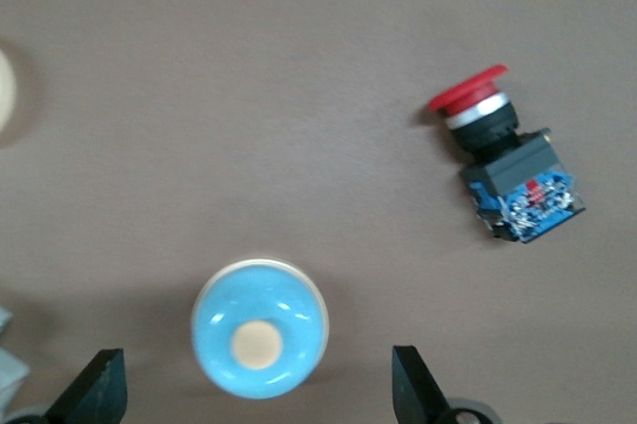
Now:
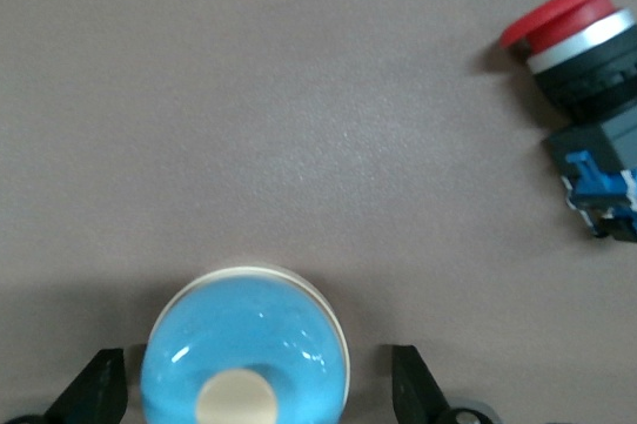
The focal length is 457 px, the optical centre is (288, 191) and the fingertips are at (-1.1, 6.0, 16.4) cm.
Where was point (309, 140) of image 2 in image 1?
[300, 173]
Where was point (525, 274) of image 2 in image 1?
[447, 262]
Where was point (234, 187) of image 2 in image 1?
[249, 205]
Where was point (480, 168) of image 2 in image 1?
[416, 191]
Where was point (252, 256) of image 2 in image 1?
[263, 252]
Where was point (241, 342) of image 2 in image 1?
[258, 305]
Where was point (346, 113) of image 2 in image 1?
[324, 154]
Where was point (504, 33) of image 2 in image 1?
[430, 102]
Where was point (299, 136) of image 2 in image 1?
[292, 170]
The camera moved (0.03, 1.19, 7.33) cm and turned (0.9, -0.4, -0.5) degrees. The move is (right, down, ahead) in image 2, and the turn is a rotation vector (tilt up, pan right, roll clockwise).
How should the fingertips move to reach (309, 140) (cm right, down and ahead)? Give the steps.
Match in image 1: (300, 173)
Lens distortion: small
With the camera's turn undone = (300, 173) rotated by (-0.9, 0.4, 0.5) degrees = (303, 180)
Parallax in y = 180 - 140 = 40 px
Pixels from centre = 180 - 191 = -11 px
Depth = (focal length × move down - pixels from centre × move ahead) / parallax = (457 × 1.19 - (-11) × 7.33) / 40 = (543.83 - (-80.63)) / 40 = 624.46 / 40 = 15.6 cm
Right of the camera = (x - centre x) × depth / focal length = (309 - 288) × 15.6 / 457 = 0.7 cm
Down from the camera = (y - centre y) × depth / focal length = (140 - 191) × 15.6 / 457 = -1.7 cm
Offset = (right, down, depth) - fingertips = (0.7, -1.7, 15.6) - (-1.1, 6.0, 16.4) = (1.8, -7.7, -0.8) cm
Between the fingers? no
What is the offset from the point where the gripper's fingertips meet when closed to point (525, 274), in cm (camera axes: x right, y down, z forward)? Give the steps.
Match in image 1: (447, 262)
Lens distortion: small
With the camera's turn undone = (447, 262) rotated by (-0.9, 0.4, 0.5) degrees = (450, 271)
Parallax in x = 450 - 525 = -75 px
Pixels from centre = 450 - 288 = 162 px
Depth = (focal length × move right - pixels from centre × move ahead) / parallax = (457 × 0.03 - 162 × 7.33) / (-75) = (13.71 - 1187.46) / (-75) = -1173.75 / (-75) = 15.7 cm
Right of the camera ≈ 8.3 cm
Down from the camera ≈ 2.9 cm
Offset = (right, down, depth) - fingertips = (8.3, 2.9, 15.7) - (-1.1, 6.0, 16.4) = (9.4, -3.1, -0.7) cm
Between the fingers? no
